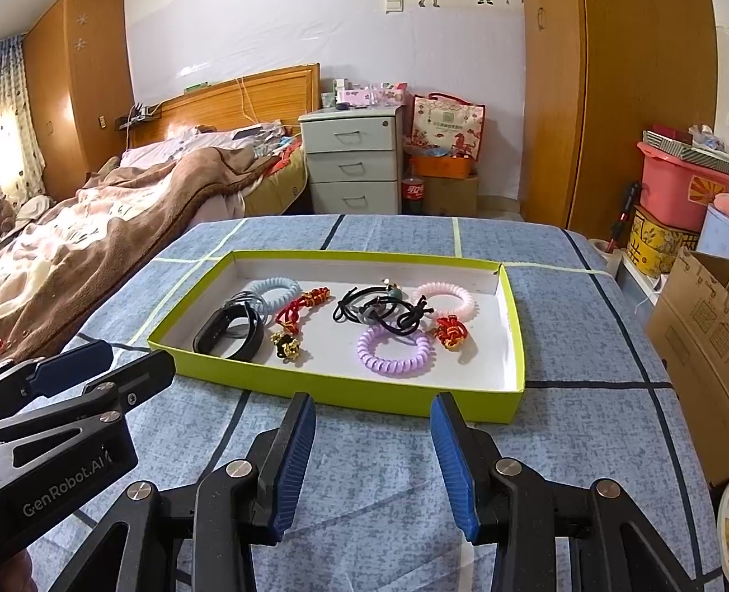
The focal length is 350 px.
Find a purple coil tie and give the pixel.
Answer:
[395, 351]

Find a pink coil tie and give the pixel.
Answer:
(445, 298)

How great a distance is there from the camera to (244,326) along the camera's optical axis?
293 mm

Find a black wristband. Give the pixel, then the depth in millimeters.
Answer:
(229, 335), 281 millimeters

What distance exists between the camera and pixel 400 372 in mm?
235

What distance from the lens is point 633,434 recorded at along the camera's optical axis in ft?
0.551

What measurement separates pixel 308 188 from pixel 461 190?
0.727 metres

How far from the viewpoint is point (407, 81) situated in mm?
1508

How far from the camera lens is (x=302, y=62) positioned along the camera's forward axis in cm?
153.6

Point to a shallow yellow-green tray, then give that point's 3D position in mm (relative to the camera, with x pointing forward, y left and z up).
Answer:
(351,383), at (199, 8, -51)

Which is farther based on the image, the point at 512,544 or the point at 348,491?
the point at 348,491

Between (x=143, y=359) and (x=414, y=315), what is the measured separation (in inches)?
7.51

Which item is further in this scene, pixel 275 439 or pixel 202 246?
pixel 202 246

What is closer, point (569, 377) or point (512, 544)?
point (512, 544)

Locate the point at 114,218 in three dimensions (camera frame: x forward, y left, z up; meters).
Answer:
(0.763, 0.699, 0.228)

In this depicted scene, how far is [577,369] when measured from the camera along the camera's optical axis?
224mm

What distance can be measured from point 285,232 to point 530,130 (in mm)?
1432

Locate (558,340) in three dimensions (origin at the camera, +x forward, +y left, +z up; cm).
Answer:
(25.1, -16.0, -3.5)

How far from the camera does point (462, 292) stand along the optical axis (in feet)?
0.989

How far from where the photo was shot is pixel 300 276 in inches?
13.75

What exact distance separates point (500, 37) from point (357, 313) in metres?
1.773
